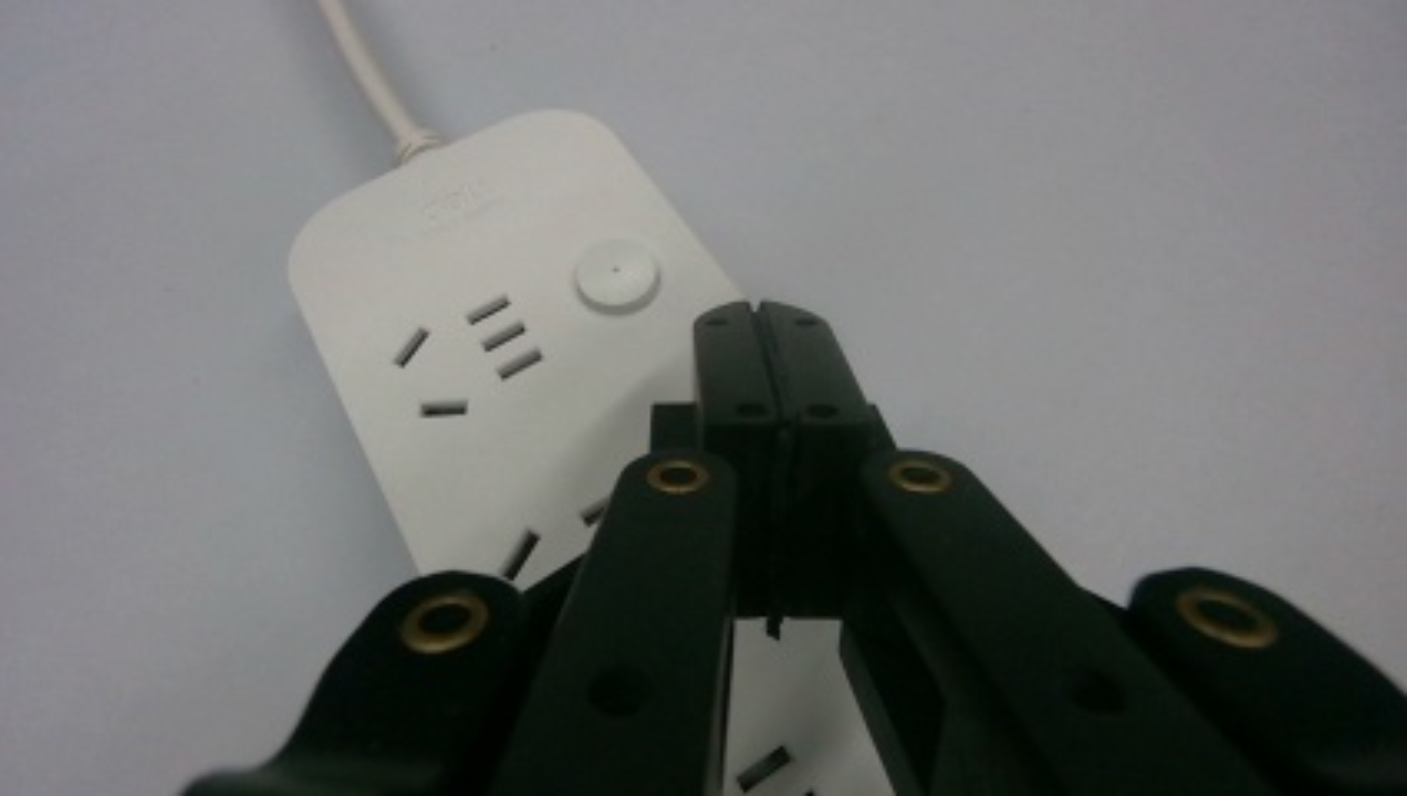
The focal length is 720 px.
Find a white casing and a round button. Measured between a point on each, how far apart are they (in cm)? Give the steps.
White casing: pixel (525, 220), depth ≈ 13.3 cm
Round button: pixel (618, 266), depth ≈ 12.6 cm
Offset in the image plane ≈ 2.0 cm
Depth offset = 13.3 − 12.6 = 0.7 cm
Straight-line distance = √(offset in the image plane² + depth offset²) = √(2.0² + 0.7²) = 2.1 cm
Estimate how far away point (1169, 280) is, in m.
0.16
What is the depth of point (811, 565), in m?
0.08
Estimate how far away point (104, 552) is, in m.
0.14
